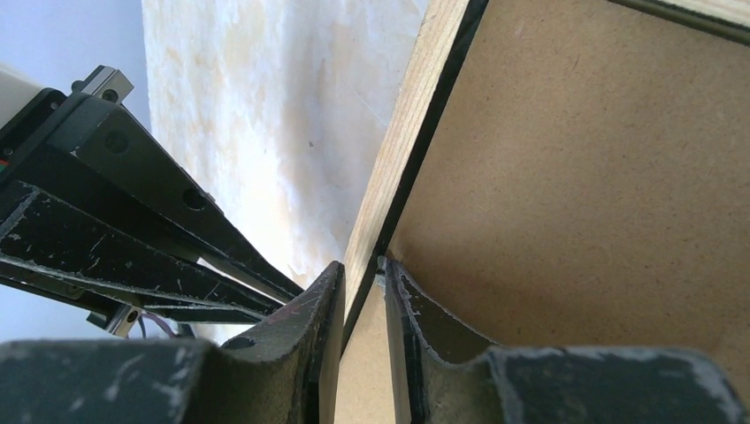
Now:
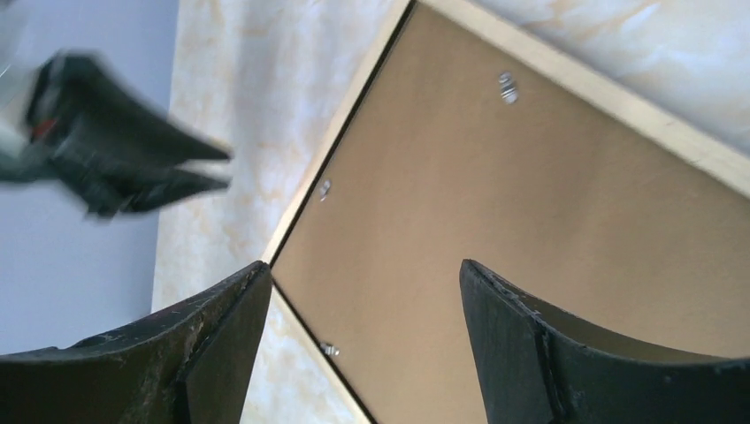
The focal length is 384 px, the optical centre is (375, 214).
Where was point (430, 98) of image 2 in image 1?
out of view
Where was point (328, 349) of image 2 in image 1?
hidden
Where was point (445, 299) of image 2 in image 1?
hidden
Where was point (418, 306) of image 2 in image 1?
hidden
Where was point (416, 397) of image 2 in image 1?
hidden
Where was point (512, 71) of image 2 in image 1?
out of view
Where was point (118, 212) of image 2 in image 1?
out of view
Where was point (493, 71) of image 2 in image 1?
out of view
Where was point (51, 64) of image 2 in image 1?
out of view
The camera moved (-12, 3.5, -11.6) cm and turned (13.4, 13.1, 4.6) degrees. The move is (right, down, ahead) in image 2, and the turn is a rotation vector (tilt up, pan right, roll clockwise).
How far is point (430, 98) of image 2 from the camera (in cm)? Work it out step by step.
Match in image 1: out of view, so can't triangulate
Depth by eye ≈ 30.8 cm
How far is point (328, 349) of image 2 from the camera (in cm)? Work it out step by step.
Match in image 1: hidden, so can't triangulate
Depth by eye ≈ 39.3 cm
